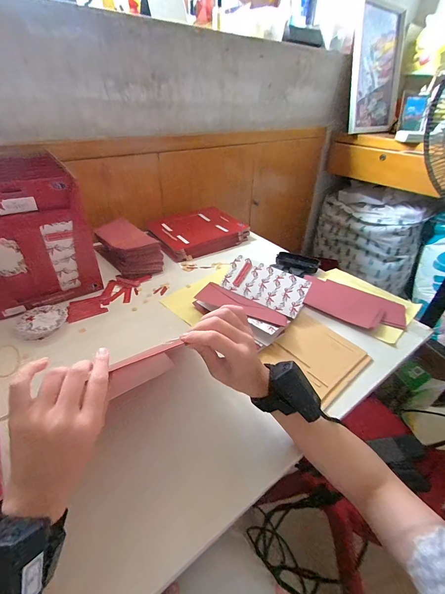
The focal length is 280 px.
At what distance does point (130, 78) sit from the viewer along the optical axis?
0.695 m

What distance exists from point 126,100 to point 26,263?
501 mm

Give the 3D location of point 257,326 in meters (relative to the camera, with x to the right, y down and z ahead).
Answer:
(0.062, 0.053, 0.495)

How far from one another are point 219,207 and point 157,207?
269 mm

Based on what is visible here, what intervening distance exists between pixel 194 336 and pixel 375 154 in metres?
1.279

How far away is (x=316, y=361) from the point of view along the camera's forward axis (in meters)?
0.476

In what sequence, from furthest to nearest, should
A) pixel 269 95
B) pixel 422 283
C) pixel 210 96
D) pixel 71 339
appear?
pixel 422 283 > pixel 269 95 > pixel 210 96 > pixel 71 339

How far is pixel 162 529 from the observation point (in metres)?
0.314

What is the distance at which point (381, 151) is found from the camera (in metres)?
1.142

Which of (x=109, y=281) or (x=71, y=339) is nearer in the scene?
(x=71, y=339)

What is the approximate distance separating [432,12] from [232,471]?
75.34 inches

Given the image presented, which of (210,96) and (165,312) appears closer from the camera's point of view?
(165,312)

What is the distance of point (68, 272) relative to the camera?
57.0cm

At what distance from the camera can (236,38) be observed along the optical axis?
31.37 inches

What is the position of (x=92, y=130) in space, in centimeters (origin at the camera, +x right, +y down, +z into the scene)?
(-32.7, -41.8, 69.9)

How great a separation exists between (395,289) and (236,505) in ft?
4.633

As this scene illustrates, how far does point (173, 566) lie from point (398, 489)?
0.890 ft

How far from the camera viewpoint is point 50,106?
2.054 ft

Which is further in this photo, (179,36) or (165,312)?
(179,36)

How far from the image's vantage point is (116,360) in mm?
491

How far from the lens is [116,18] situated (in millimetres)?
618

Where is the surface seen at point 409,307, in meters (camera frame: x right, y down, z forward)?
(0.431, 0.024, 0.638)

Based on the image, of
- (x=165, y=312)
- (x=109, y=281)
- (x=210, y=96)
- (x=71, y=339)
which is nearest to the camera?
(x=71, y=339)
